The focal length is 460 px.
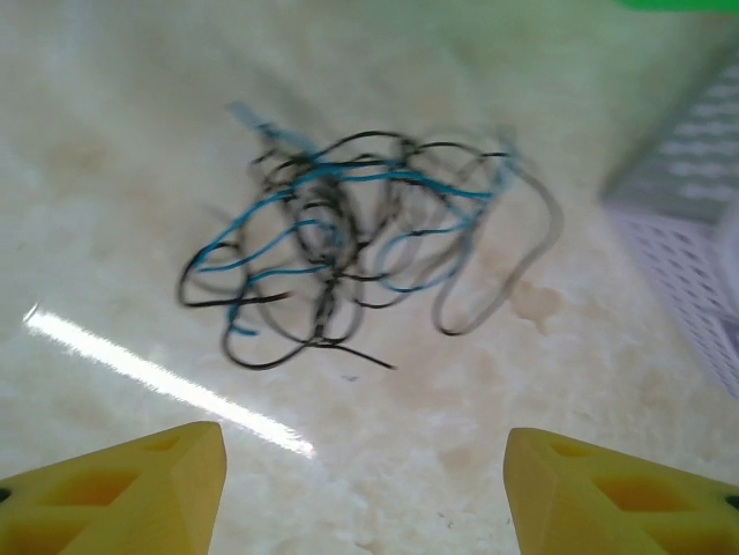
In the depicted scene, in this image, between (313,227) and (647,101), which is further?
(647,101)

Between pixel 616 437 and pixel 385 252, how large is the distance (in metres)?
0.267

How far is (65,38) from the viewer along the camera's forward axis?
0.164 metres

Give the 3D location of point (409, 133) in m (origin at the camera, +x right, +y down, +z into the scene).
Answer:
(0.023, -0.072, 0.223)

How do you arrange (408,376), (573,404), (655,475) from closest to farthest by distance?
(655,475)
(408,376)
(573,404)

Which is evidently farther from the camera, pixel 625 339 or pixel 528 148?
pixel 625 339

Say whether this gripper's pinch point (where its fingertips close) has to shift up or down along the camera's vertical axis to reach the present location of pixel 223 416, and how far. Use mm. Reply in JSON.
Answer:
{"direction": "down", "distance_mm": 35}

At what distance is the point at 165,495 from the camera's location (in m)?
0.069

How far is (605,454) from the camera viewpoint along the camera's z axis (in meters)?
0.077

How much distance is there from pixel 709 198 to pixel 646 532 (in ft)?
0.720

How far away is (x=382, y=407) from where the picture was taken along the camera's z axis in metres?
0.266

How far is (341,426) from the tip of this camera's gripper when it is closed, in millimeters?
173

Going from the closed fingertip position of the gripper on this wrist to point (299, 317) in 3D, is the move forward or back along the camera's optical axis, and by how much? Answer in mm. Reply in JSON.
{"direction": "forward", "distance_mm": 137}

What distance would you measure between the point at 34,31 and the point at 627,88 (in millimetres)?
292

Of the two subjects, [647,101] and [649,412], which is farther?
[649,412]

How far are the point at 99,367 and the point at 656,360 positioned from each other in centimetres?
37.7

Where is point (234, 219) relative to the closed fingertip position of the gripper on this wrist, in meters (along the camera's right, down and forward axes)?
(-0.058, -0.062, 0.111)

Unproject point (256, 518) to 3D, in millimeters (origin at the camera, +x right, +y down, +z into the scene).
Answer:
(-60, 135, 257)

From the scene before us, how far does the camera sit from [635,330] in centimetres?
33.0

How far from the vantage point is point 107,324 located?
7.79 inches

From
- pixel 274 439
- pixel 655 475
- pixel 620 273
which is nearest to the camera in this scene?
pixel 655 475

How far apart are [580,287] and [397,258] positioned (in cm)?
13.7

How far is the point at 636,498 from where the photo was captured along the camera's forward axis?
2.84 inches

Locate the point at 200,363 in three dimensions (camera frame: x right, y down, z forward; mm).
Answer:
(-78, 40, 218)

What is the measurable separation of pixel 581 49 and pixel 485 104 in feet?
0.218

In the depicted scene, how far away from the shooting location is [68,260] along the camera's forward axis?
18.5 centimetres

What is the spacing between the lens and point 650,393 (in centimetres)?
36.0
